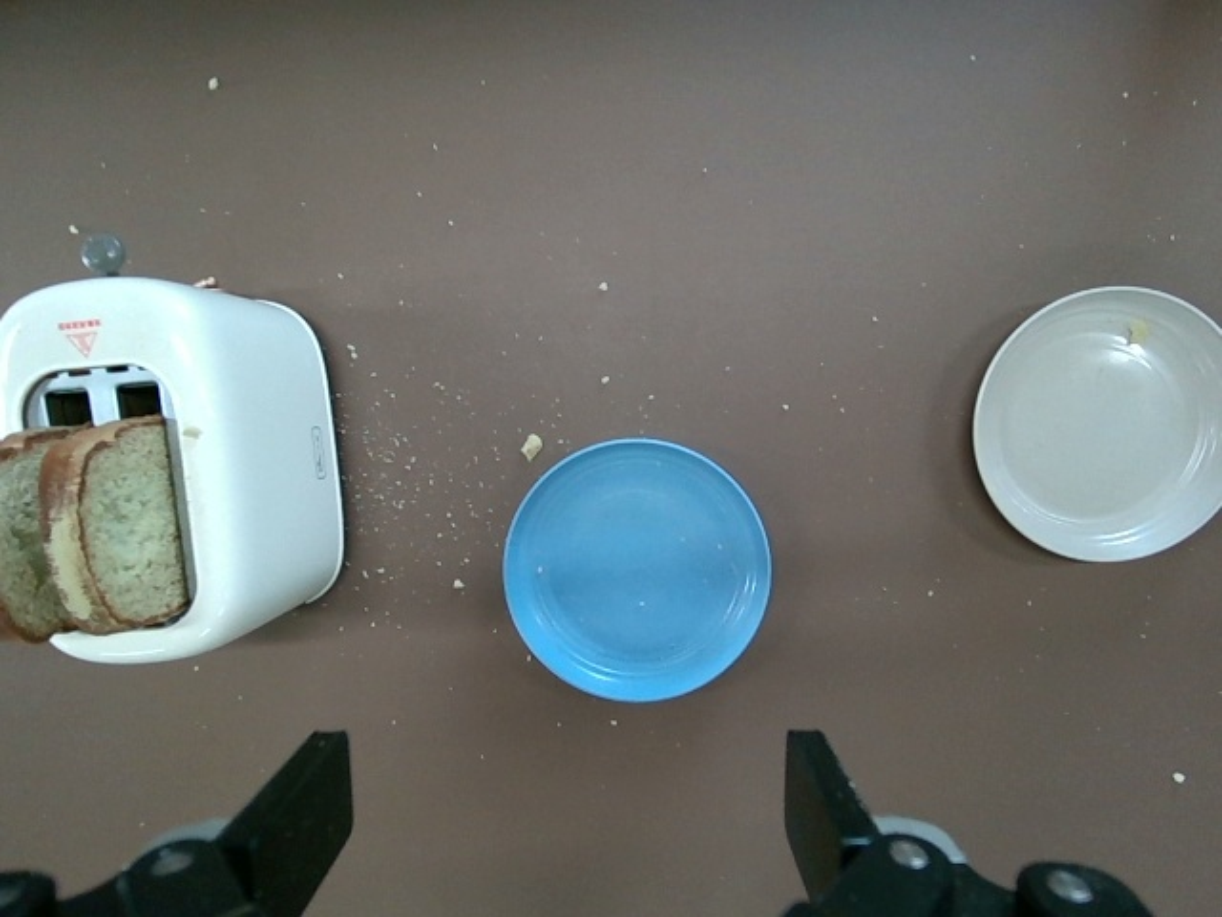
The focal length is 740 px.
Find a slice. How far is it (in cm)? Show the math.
Position in the image: (111, 539)
Opposite edges: (96, 429), (125, 629)
Apparent size = sqrt((125 - 96)^2 + (629 - 429)^2) = 202 px
True size ≈ 10.5 cm
Depth = focal length * true size / apparent size = 740 * 10.5 / 202 = 38.5 cm
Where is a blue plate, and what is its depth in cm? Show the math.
Position in the image: (638, 562)
Opposite edges: (505, 570), (770, 570)
Apparent size = 770 - 505 = 265 px
True size ≈ 19.7 cm
Depth = focal length * true size / apparent size = 740 * 19.7 / 265 = 55.0 cm
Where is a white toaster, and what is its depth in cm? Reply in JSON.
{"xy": [104, 348], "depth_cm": 40.7}
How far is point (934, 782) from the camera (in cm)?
57.6
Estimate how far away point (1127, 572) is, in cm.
55.5
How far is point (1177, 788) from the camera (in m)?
0.569
